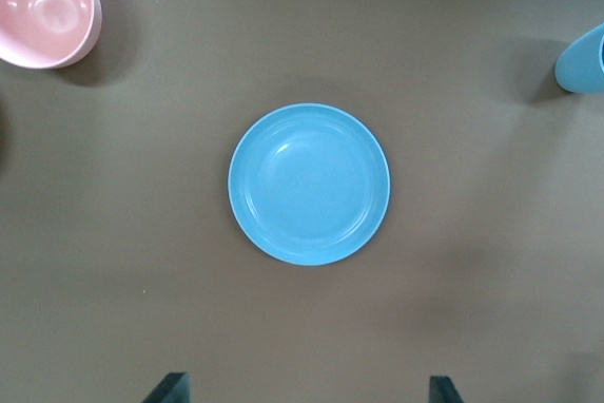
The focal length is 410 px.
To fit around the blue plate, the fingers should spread 7.9 inches.
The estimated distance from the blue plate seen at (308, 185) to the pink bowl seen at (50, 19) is 13.9 inches.
